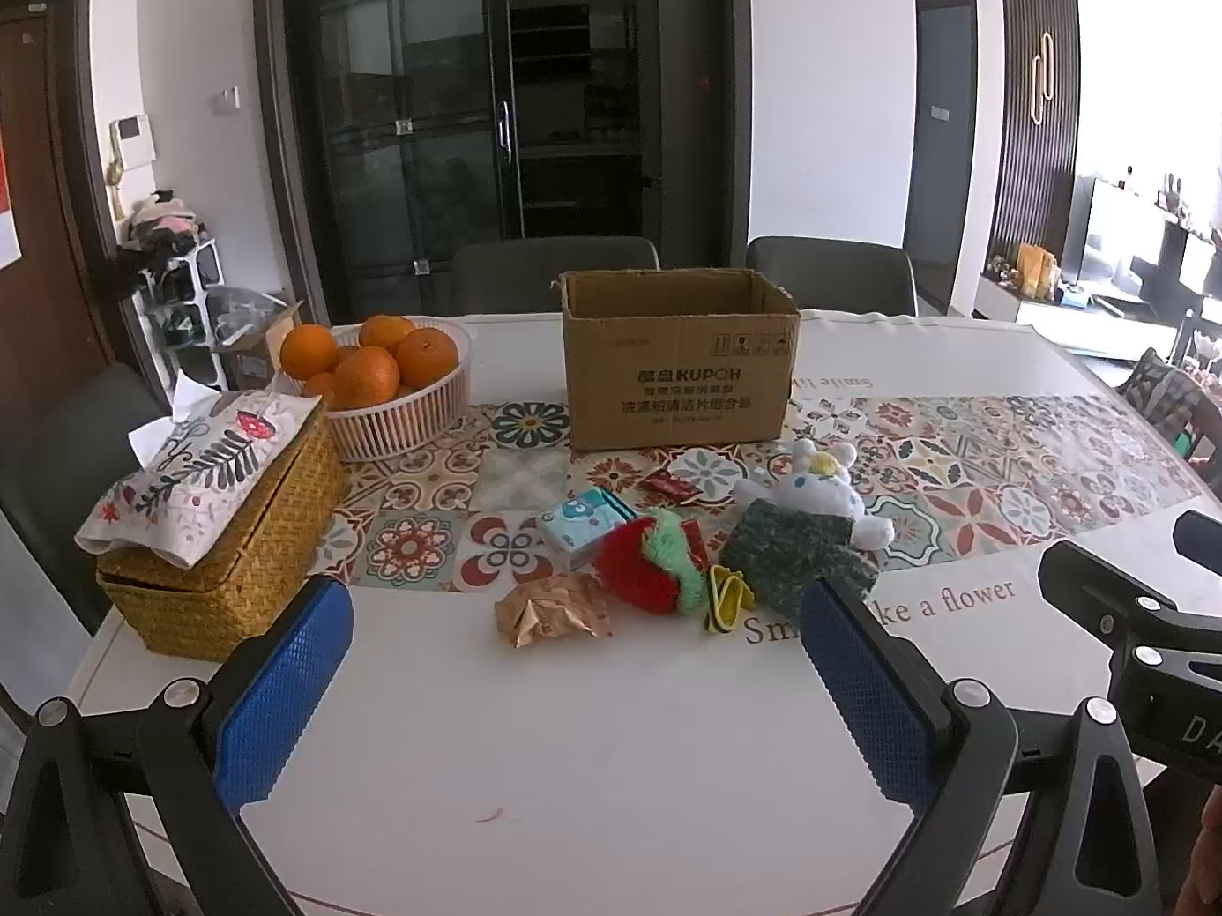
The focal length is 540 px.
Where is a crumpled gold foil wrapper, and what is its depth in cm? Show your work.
Pixel: (552, 612)
Opposite edges: (496, 616), (607, 602)
Apparent size = √((607 - 496)² + (616 - 602)²) = 112 px
Real size ≈ 8.3 cm
Depth = focal length × real size / apparent size = 540 × 8.3 / 112 = 40.0 cm
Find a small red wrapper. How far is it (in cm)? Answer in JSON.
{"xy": [666, 486], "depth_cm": 49.7}
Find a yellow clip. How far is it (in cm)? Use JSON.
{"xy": [728, 599], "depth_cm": 38.5}
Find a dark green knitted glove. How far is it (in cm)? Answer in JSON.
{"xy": [794, 559], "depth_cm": 38.9}
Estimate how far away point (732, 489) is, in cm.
47.7
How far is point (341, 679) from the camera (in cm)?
34.6
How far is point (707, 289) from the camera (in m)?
0.614
